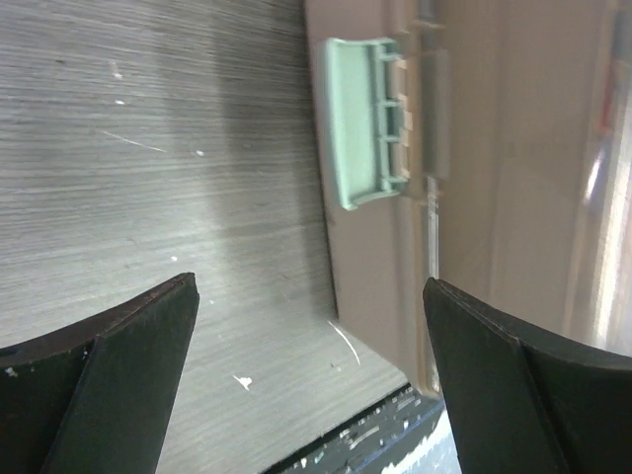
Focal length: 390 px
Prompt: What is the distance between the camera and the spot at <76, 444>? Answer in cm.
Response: Estimated at 7.5 cm.

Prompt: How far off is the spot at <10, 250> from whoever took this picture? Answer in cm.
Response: Its depth is about 20.2 cm.

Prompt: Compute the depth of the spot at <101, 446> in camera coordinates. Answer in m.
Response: The depth is 0.083 m.

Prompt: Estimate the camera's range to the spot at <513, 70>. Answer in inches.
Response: It's roughly 7.2 in from the lens.

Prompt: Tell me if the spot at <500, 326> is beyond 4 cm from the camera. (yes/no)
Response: Yes.

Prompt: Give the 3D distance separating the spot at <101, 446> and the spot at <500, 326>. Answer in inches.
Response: Around 3.7 in, point to point.

